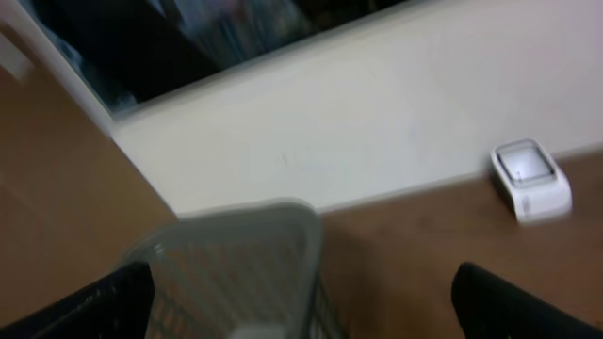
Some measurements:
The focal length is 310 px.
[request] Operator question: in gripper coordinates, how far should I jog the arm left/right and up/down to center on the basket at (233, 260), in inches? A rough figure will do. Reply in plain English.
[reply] It's 4 in left and 10 in down in the gripper's frame.
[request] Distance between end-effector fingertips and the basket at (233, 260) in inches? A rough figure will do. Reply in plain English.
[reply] Distance is 15 in.
